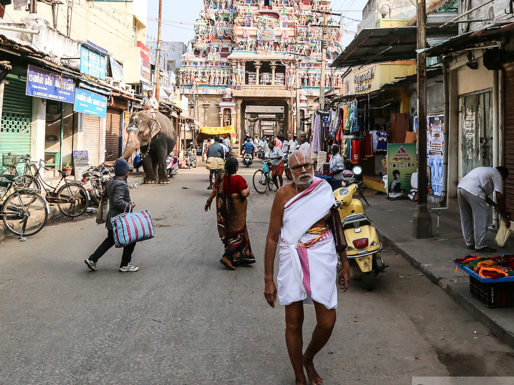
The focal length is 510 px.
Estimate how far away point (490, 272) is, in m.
4.840
